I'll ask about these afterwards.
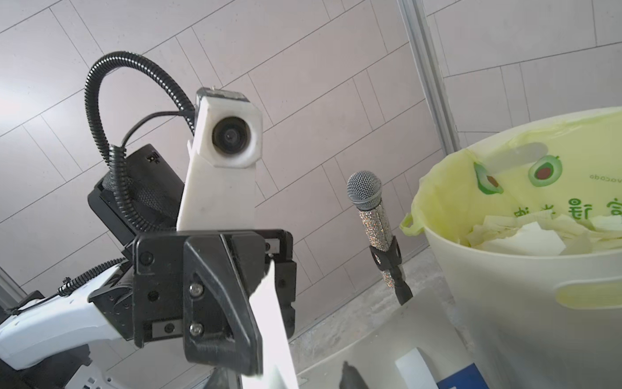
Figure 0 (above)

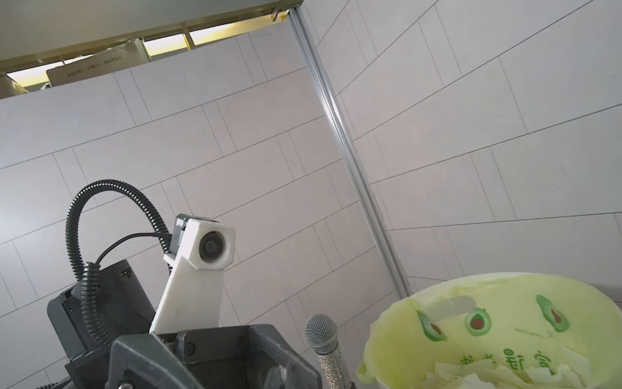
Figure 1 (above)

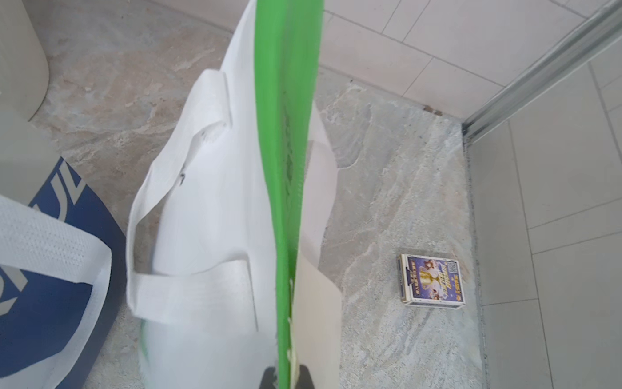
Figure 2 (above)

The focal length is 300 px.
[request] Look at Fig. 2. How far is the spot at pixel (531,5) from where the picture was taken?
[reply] 45.4 centimetres
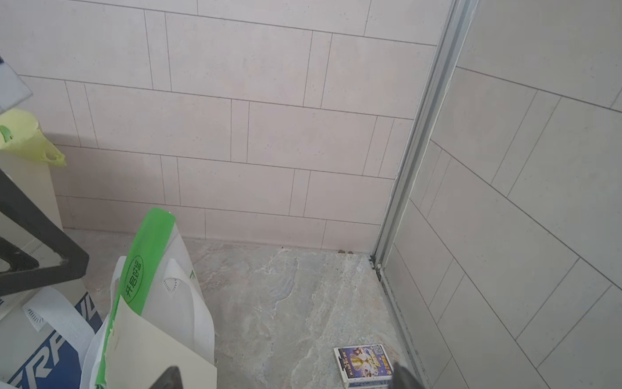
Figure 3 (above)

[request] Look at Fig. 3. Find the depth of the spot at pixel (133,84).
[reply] 56.9 centimetres
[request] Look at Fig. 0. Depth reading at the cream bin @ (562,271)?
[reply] 25.3 centimetres
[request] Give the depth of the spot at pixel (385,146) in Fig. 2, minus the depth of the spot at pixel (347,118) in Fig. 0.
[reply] -21.0 centimetres
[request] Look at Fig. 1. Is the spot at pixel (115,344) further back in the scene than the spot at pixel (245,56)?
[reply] no
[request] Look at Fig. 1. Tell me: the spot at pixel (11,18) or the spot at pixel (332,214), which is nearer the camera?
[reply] the spot at pixel (332,214)
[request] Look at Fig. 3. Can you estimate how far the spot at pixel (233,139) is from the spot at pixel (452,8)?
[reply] 47.0 centimetres
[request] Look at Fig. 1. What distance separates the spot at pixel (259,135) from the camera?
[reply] 77.0 centimetres
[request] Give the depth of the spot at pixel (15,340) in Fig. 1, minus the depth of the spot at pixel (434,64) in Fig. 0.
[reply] -21.0 centimetres
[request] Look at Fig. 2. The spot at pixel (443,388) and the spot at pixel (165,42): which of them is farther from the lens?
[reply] the spot at pixel (165,42)
